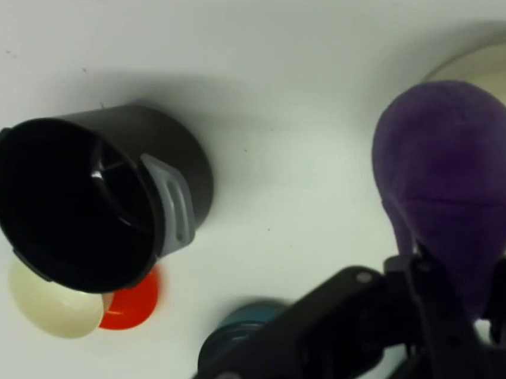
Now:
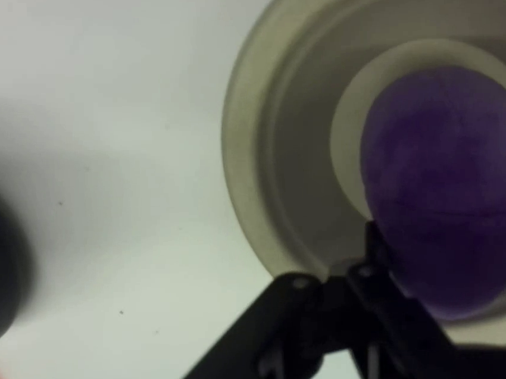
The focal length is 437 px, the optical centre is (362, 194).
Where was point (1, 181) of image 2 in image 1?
[208, 131]
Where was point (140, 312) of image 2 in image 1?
[285, 231]
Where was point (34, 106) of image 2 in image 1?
[245, 84]
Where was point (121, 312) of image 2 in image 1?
[271, 230]
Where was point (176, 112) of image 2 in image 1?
[342, 97]
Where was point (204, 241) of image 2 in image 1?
[342, 185]
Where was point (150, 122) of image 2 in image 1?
[323, 102]
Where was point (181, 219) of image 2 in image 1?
[329, 169]
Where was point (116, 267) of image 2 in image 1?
[276, 198]
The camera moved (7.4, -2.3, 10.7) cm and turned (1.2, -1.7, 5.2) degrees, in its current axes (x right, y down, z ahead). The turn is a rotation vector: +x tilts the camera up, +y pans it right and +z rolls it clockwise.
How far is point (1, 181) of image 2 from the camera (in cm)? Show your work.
Match in image 1: (208, 131)
Lens distortion: small
Corrected for the turn = (208, 131) rotated by (-1.2, 1.7, -5.2) degrees = (218, 154)
Shift in x = 218 - 1 = 217 px
Pixels from centre = 218 - 362 = -144 px
Depth = (focal length * move right - pixels from centre * move ahead) / shift = (437 * 7.4 - (-144) * 10.7) / 217 = (3233.8 - (-1540.8)) / 217 = 4774.6 / 217 = 22.0 cm
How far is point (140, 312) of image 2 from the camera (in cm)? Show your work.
Match in image 1: (285, 231)
Lens distortion: small
Corrected for the turn = (285, 231) rotated by (-1.2, 1.7, -5.2) degrees = (302, 246)
Shift in x = 302 - 140 = 162 px
Pixels from centre = 302 - 362 = -60 px
Depth = (focal length * move right - pixels from centre * move ahead) / shift = (437 * 7.4 - (-60) * 10.7) / 162 = (3233.8 - (-642)) / 162 = 3875.8 / 162 = 23.9 cm
